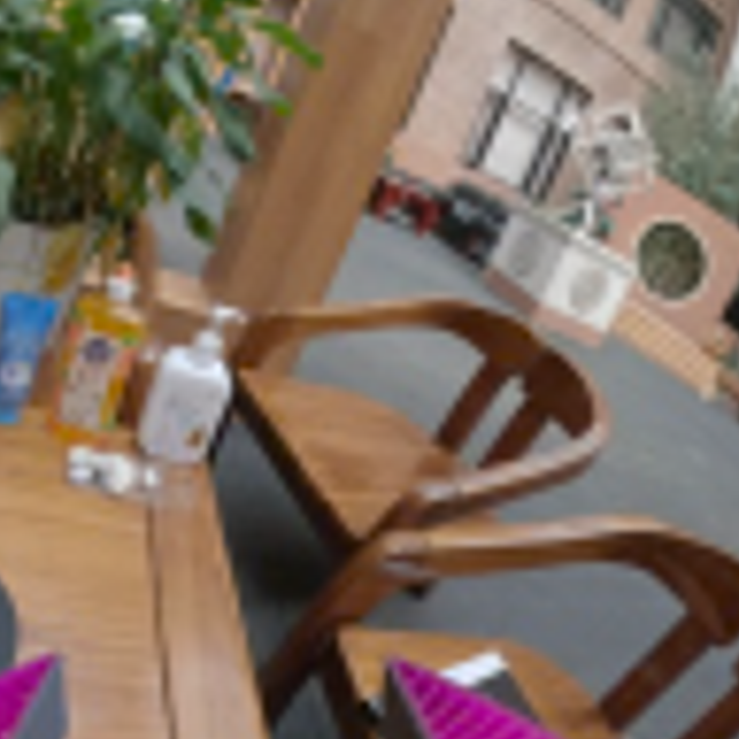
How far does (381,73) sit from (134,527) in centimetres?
144.5

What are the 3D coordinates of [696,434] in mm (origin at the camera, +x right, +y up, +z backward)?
(2917, -500, -5393)

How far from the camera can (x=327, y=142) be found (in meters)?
1.75

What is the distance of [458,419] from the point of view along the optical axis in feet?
5.53

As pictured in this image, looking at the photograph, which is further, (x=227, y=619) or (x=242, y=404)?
(x=242, y=404)

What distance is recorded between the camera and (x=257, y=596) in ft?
5.18

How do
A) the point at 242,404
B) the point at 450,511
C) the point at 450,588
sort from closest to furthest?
the point at 450,511, the point at 242,404, the point at 450,588

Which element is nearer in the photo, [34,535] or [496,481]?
[34,535]

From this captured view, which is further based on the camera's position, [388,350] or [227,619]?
[388,350]

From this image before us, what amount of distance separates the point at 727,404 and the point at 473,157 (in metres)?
4.31

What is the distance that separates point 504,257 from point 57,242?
5.76m

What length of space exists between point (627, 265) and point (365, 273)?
2.67m

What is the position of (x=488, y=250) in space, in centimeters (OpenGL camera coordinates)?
(128.6, 125.1, -696.8)

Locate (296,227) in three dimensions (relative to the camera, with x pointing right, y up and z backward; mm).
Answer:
(-193, 398, -1844)

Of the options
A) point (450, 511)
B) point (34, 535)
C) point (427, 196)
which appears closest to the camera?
point (34, 535)

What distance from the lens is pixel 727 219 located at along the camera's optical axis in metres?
7.88

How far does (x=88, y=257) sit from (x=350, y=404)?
76.8 cm

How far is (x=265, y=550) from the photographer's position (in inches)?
69.52

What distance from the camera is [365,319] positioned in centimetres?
160.0

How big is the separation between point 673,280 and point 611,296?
2.77 metres

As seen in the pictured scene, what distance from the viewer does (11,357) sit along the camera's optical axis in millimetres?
665

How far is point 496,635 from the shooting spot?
1766mm

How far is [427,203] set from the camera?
720.4 cm
